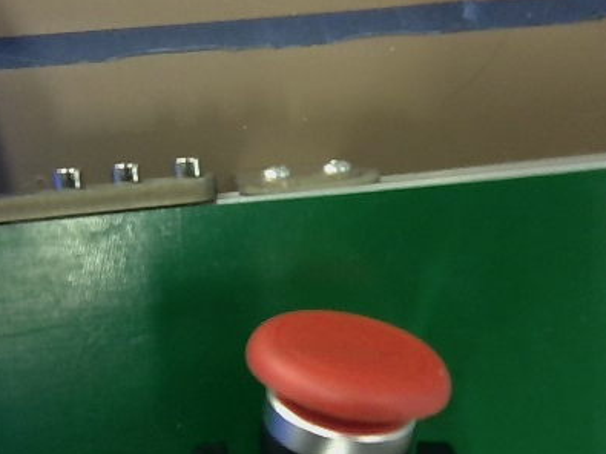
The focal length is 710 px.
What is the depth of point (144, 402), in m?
0.178
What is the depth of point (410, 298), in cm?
17.6
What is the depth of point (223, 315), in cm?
17.6
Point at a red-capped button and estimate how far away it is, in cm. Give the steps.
Location: (350, 373)
Opposite edges: (247, 344), (448, 399)
Span in pixels = √((448 − 247)² + (399 − 344)²) = 208 px
Physical span ≈ 4.2 cm
Distance from the camera = focal length × physical span / span in pixels = 710 × 4.2 / 208 = 14.3 cm
